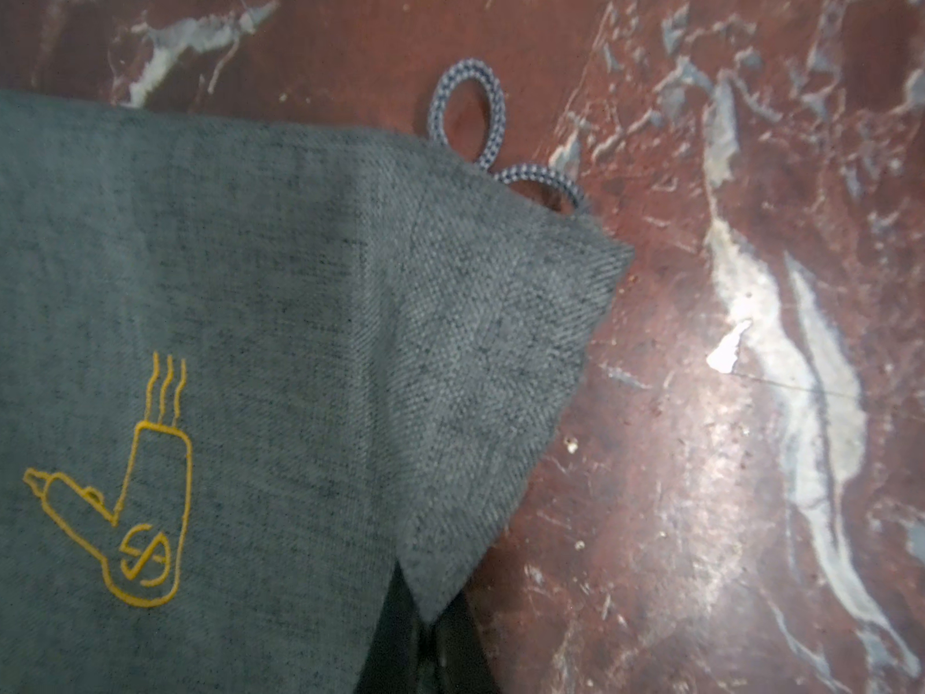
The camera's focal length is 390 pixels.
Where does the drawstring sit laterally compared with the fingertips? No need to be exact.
right by 11 mm
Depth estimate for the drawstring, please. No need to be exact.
around 91 mm
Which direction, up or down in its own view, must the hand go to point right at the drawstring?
up
